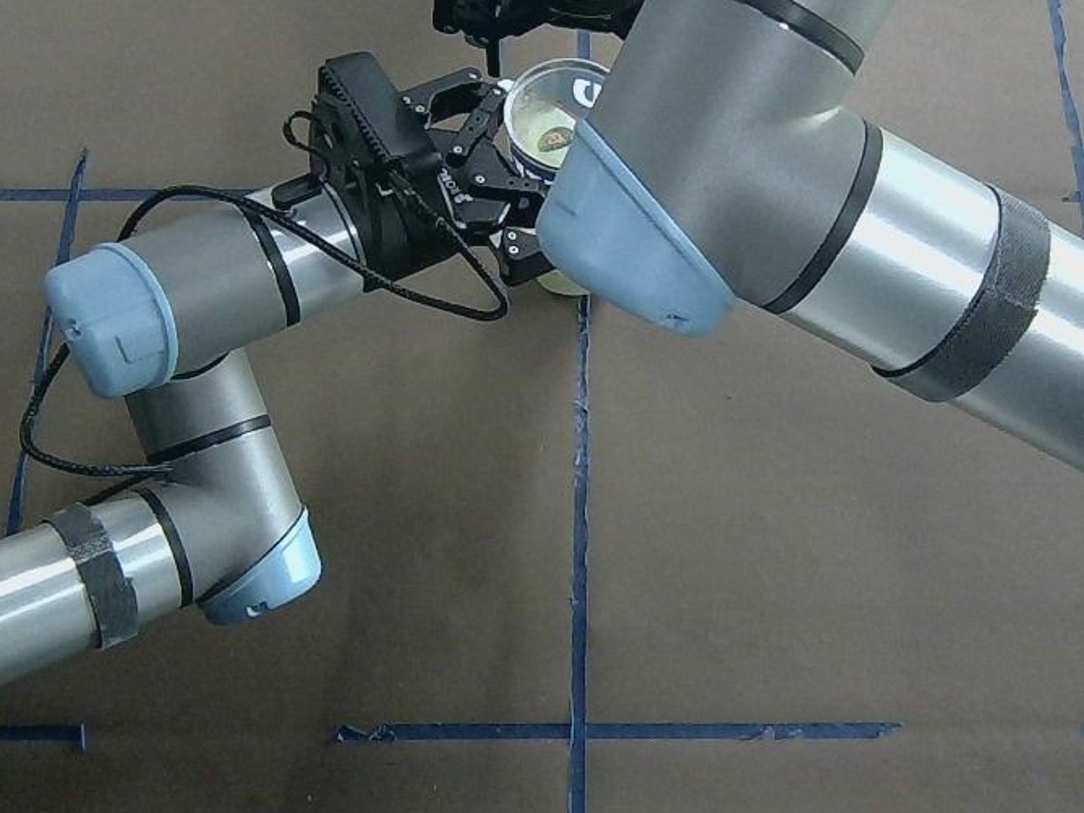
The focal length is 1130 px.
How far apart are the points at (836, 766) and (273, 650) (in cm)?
38.6
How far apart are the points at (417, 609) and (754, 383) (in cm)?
29.3
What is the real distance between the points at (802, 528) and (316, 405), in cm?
36.3
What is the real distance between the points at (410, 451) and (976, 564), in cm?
41.1
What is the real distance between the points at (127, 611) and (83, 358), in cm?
15.5
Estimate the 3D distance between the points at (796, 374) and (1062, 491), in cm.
20.7
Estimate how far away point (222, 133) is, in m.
0.915
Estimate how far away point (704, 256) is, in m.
0.367
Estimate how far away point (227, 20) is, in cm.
94.8
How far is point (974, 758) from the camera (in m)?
0.756
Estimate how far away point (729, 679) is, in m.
0.767
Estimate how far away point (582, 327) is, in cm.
85.7
